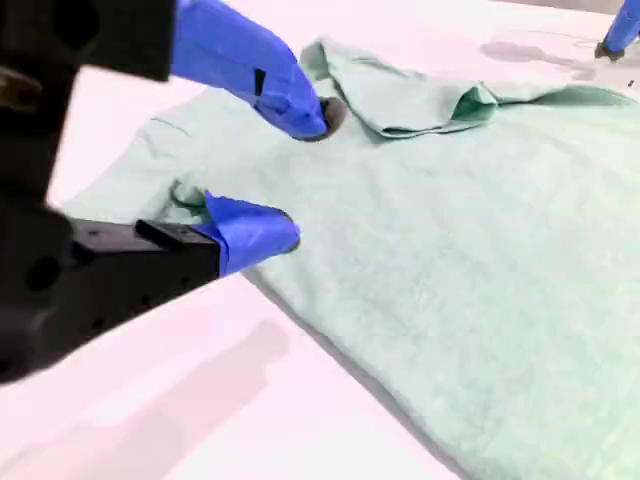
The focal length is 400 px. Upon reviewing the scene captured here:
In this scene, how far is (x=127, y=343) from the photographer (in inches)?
5.44

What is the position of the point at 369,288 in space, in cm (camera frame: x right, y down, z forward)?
(1.7, 1.6, 14.3)

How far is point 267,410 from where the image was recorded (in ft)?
0.38

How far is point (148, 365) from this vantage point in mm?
131

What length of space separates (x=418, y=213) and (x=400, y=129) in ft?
0.18

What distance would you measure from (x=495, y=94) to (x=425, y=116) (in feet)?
0.16

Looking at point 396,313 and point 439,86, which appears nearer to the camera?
point 396,313

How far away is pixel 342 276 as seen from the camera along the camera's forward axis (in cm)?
14.8

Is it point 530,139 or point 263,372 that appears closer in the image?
point 263,372

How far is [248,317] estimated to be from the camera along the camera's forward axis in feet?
0.47

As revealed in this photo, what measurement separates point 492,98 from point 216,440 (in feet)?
0.66

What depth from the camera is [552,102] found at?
22.3 centimetres

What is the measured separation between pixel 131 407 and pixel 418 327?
9.4 centimetres

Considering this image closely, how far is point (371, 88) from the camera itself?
222 mm

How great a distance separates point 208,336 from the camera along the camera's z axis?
0.14m

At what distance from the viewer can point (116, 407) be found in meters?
0.12

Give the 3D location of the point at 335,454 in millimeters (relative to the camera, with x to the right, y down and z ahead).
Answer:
(3, 57, 106)

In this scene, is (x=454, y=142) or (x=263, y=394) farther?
(x=454, y=142)

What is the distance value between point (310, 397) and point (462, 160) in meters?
0.13

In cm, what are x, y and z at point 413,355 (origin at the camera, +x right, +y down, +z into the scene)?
(2.9, 3.5, 12.5)
